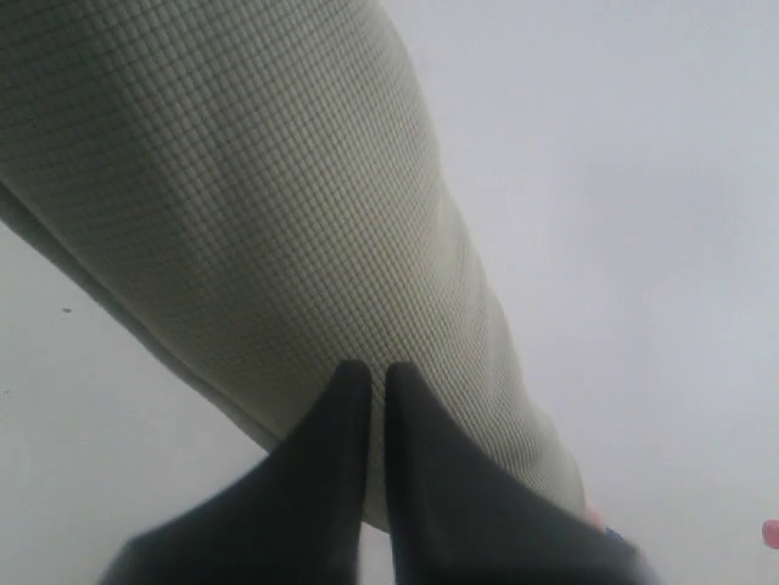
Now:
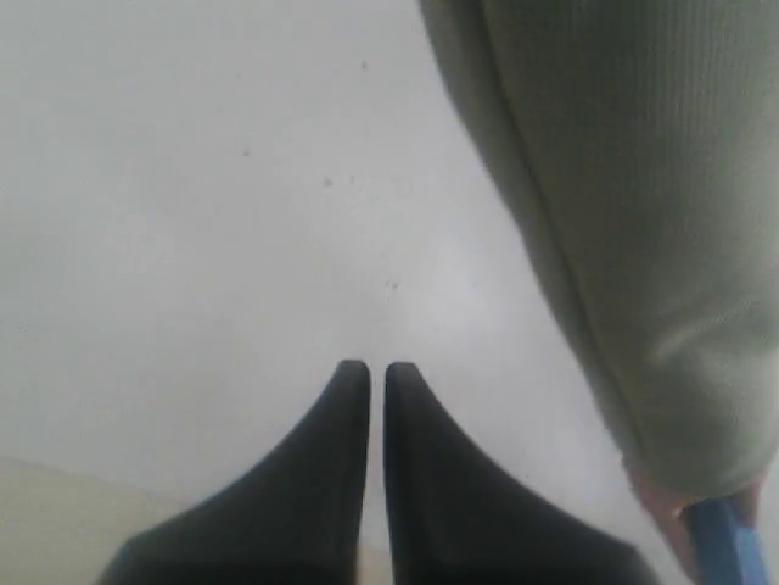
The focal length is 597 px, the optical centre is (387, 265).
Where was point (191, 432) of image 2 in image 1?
out of view
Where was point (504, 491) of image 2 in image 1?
on the gripper
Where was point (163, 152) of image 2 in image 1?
out of view
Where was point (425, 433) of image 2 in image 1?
on the gripper
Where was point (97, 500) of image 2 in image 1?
out of view
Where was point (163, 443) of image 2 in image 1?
out of view
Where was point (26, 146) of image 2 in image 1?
out of view
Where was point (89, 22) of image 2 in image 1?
out of view
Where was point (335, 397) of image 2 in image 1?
on the gripper
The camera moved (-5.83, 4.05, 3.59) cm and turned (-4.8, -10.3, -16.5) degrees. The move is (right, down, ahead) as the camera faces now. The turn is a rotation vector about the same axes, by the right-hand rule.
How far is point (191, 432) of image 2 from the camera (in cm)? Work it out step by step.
Match in image 1: out of view, so can't triangulate
Estimated depth: about 69.2 cm
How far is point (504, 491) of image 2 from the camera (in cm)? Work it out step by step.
Match in image 1: it moves with the camera, so can't triangulate
Estimated depth: about 7.2 cm
